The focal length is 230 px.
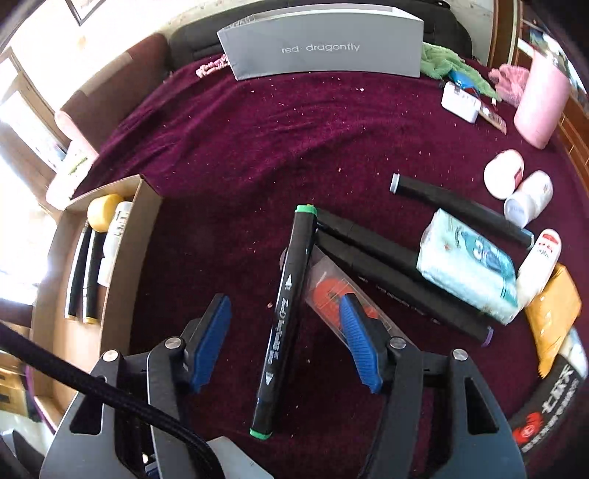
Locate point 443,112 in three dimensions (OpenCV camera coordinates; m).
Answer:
(0.188, -0.151, 0.183)

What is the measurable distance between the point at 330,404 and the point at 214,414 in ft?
0.254

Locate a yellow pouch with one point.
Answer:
[552,313]

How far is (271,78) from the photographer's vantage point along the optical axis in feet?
0.885

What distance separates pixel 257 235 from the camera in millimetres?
165

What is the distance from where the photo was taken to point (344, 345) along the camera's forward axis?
0.398 ft

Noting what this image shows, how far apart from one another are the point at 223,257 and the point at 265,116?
16.8 centimetres

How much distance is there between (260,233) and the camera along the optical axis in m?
0.165

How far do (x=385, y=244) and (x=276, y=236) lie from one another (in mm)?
75

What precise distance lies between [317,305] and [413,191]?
0.105 m

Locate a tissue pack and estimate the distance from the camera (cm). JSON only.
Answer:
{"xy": [471, 272], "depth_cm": 9.1}

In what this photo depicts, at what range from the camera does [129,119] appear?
1.104 feet

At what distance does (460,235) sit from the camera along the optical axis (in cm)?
10.9

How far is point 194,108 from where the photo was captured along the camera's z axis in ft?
0.912

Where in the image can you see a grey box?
[323,47]

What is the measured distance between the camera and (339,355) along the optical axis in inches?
4.70

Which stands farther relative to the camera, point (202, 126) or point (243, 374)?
point (202, 126)

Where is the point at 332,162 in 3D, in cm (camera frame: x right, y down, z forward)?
(4.2, -6.7, 17.9)

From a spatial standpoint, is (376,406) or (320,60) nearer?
(376,406)

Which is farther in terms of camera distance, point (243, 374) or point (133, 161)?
point (133, 161)
